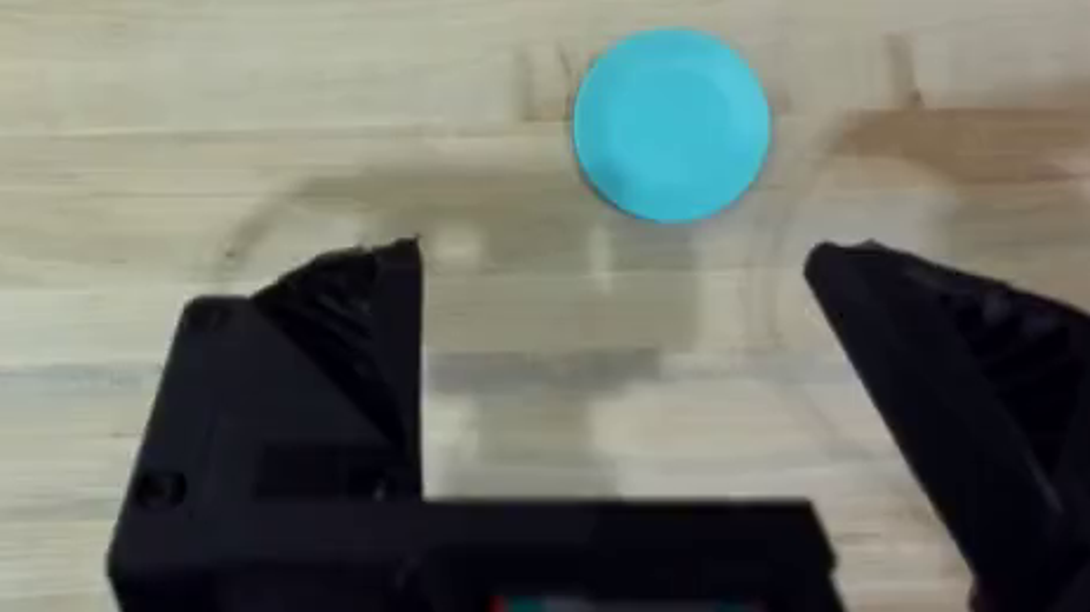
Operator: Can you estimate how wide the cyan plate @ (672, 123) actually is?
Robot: roughly 11.5 cm
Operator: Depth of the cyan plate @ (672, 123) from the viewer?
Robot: roughly 50.6 cm
